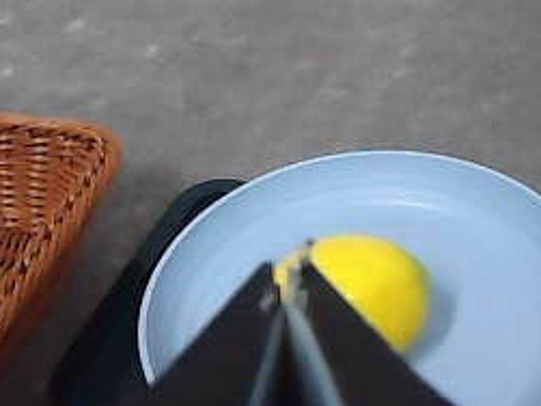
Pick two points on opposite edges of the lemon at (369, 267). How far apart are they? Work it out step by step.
Physical size ≈ 5.1 cm
Edge pixels: (335, 233), (423, 321)
Apparent size = sqrt((423 - 335)^2 + (321 - 233)^2) = 124 px
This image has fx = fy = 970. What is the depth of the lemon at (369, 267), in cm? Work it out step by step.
Depth = focal length * physical size / apparent size = 970 * 5.1 / 124 = 39.9 cm
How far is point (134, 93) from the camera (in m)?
0.637
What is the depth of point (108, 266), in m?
0.502
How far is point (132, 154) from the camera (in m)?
0.582
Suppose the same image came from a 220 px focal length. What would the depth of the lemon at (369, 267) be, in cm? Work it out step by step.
Depth = focal length * physical size / apparent size = 220 * 5.1 / 124 = 9.0 cm
